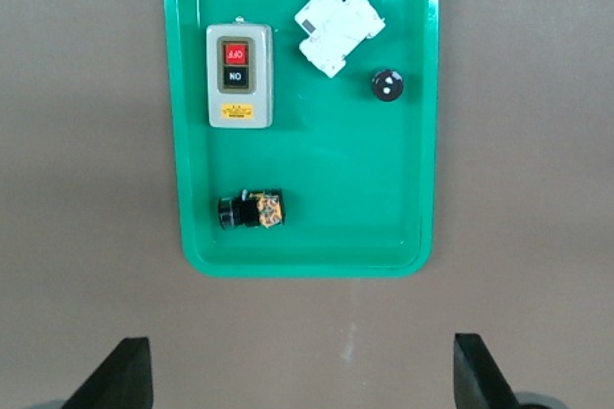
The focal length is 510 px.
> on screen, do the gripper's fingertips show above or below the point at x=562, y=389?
above
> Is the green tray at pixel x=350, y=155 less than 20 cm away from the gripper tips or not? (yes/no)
no
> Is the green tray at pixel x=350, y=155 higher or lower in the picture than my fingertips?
higher
